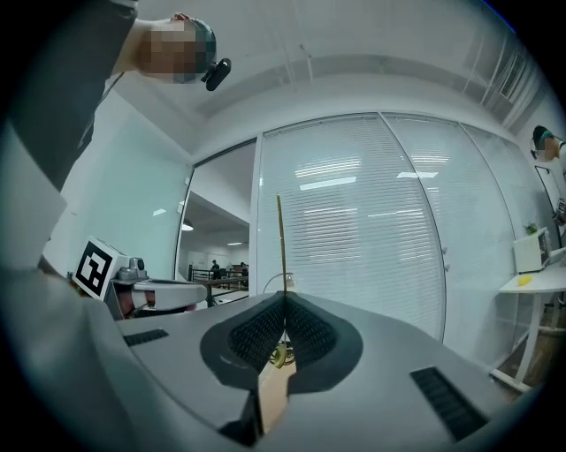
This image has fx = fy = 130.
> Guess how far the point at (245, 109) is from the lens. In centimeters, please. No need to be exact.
Approx. 136 cm
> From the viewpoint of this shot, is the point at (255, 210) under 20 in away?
No
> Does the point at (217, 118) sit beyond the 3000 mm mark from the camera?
No
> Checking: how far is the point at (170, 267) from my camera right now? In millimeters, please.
Approx. 986 mm
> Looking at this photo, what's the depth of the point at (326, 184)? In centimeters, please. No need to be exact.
Approx. 78 cm
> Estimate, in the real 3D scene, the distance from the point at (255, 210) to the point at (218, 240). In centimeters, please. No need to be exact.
Approx. 339 cm
